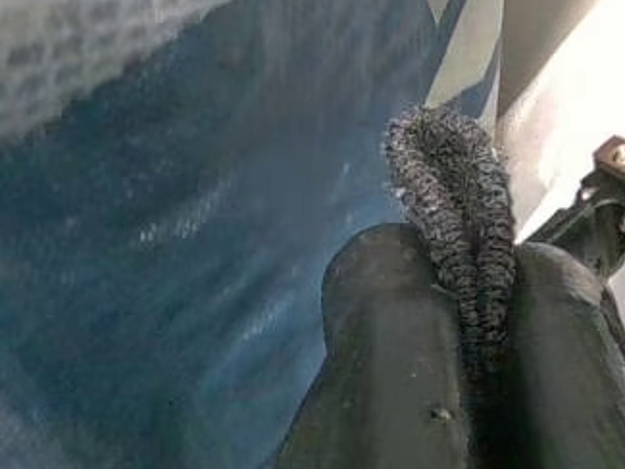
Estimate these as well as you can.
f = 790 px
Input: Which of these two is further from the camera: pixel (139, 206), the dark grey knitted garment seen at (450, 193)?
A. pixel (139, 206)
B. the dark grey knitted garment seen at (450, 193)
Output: A. pixel (139, 206)
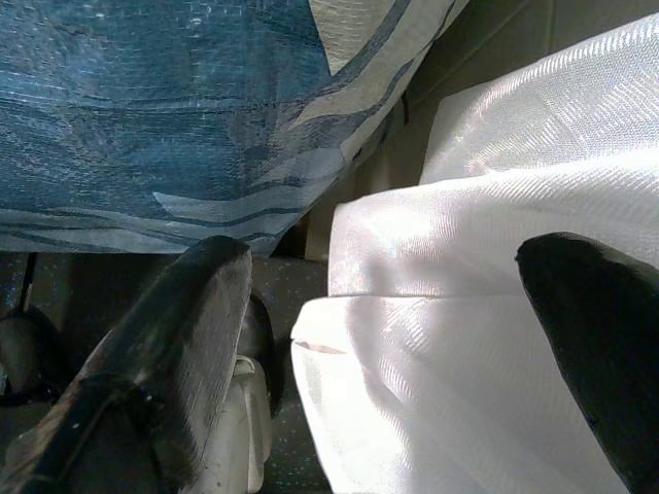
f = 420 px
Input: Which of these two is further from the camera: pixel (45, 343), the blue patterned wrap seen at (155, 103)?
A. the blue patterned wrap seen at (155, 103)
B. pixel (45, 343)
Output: B. pixel (45, 343)
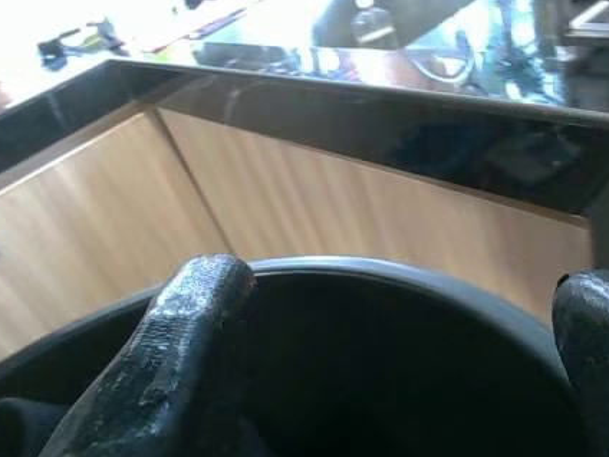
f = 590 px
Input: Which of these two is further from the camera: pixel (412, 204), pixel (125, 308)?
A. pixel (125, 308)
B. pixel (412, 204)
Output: B. pixel (412, 204)
